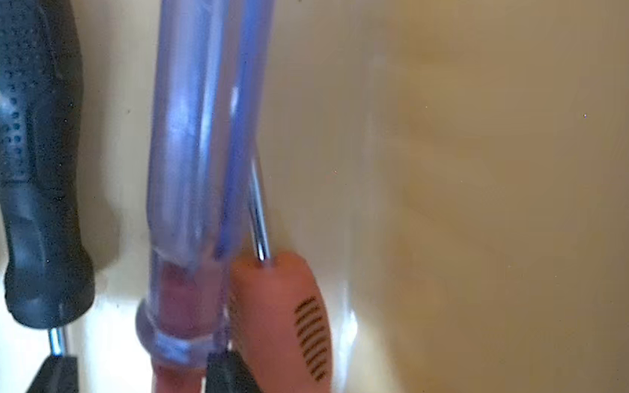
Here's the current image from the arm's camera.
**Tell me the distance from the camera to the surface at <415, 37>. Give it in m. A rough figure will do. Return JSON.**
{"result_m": 0.12}

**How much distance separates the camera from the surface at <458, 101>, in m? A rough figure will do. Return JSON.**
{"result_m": 0.11}

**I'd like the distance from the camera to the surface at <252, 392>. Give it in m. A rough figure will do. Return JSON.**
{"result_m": 0.09}

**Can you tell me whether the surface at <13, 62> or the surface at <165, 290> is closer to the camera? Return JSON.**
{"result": "surface at <13, 62>"}

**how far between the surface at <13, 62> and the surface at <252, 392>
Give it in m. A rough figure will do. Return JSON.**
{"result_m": 0.07}

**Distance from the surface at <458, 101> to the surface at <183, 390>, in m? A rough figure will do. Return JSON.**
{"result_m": 0.08}

